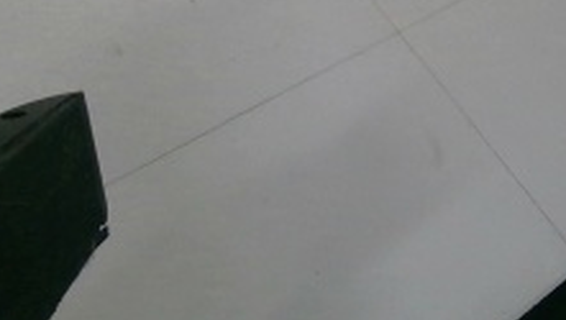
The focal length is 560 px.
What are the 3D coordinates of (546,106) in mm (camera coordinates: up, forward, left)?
(21, 205, -102)

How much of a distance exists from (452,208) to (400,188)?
19 millimetres

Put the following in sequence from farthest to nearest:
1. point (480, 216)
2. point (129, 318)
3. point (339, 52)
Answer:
1. point (339, 52)
2. point (480, 216)
3. point (129, 318)

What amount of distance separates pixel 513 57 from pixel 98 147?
157 millimetres

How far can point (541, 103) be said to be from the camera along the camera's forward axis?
0.20 meters

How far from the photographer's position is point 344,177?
0.19m

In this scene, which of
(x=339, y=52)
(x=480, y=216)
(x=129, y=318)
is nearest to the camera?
(x=129, y=318)

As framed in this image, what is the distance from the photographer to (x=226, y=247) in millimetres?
175

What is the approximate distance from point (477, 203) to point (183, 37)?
0.392 feet

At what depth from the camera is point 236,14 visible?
21.0 cm

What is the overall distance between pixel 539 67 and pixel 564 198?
55mm

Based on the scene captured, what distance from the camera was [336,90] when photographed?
0.20 meters

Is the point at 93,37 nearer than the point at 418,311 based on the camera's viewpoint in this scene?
No

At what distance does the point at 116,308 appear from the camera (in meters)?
0.17

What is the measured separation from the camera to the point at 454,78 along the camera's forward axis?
206mm

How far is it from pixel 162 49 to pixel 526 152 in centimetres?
13.6

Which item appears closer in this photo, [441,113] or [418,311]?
[418,311]

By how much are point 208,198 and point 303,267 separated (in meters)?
0.04

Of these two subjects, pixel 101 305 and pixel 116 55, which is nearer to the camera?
pixel 101 305

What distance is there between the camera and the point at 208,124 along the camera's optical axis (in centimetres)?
19.1

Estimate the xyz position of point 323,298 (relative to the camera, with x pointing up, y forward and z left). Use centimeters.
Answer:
(-4.3, 17.0, -1.3)

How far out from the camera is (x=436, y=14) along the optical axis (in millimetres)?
218

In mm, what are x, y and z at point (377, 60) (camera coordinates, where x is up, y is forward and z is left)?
(37, 207, -36)
